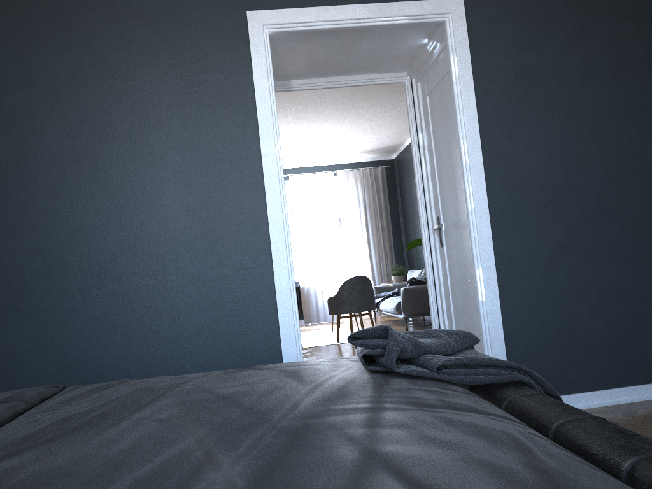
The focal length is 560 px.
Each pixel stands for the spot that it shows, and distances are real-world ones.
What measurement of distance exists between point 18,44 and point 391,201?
8452 mm

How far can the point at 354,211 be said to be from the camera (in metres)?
10.5

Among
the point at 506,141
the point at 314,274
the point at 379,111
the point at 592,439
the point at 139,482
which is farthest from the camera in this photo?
the point at 314,274

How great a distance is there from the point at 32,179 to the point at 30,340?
0.81 m

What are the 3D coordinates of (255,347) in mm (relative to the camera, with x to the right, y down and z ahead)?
(-361, 485, 2901)

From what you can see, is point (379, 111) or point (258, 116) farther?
point (379, 111)

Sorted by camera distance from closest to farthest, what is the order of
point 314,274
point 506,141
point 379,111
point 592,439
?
1. point 592,439
2. point 506,141
3. point 379,111
4. point 314,274

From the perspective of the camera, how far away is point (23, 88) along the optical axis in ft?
9.37

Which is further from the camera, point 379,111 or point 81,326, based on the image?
point 379,111

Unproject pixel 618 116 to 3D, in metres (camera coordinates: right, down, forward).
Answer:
(1.63, -0.76, 3.15)

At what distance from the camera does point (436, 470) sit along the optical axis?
27.3 inches

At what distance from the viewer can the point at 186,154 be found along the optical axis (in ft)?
9.57

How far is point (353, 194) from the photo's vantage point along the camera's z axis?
1056 cm

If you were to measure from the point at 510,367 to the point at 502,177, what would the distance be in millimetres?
1945

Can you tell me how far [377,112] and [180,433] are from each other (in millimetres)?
7164

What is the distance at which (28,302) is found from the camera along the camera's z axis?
2809 millimetres

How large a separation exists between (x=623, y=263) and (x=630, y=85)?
39.3 inches

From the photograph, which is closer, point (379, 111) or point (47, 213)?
point (47, 213)

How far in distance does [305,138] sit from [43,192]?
6.19m

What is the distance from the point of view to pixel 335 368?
145 centimetres

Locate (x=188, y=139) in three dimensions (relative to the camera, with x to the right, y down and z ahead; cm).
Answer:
(-71, -59, 292)

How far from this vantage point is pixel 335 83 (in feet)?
13.0

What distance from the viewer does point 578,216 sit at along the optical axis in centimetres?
310
